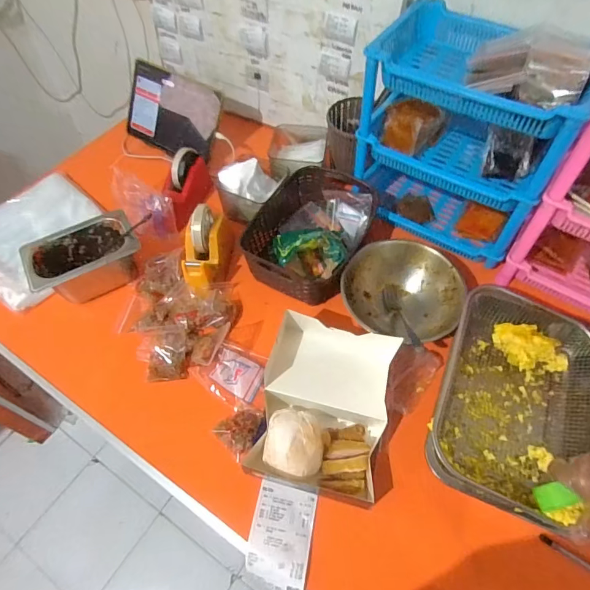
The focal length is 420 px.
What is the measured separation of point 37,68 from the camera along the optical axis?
158.1cm

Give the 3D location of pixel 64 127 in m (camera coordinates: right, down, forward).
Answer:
(-0.961, -0.696, 1.730)

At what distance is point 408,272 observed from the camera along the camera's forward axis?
74.2 cm

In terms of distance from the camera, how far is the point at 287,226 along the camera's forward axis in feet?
2.752

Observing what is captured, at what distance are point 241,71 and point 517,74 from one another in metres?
0.628

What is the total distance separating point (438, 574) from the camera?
1.680ft

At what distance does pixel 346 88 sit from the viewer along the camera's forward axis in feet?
2.818

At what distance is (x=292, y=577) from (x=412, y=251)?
1.705 feet

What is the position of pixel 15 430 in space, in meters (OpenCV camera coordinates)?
(-0.967, 0.469, 1.435)

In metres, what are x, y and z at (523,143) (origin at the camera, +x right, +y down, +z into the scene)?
(0.377, -0.250, 0.685)

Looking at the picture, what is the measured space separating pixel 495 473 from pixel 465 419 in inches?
3.45

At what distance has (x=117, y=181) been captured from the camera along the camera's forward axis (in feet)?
2.662

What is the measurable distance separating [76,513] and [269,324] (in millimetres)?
1186

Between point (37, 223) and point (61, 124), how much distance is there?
1.100m

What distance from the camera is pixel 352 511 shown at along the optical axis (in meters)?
0.548

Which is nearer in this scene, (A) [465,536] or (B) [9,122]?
(A) [465,536]

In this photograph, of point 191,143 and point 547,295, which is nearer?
point 547,295

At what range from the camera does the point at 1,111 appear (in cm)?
158.2

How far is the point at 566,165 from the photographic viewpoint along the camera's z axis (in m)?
0.551

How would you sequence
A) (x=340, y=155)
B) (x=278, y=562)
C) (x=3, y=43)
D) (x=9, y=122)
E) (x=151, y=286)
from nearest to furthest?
(x=278, y=562) → (x=151, y=286) → (x=340, y=155) → (x=3, y=43) → (x=9, y=122)

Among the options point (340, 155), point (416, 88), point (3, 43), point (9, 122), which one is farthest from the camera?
point (9, 122)

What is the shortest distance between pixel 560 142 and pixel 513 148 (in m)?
0.166

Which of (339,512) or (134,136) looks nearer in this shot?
(339,512)
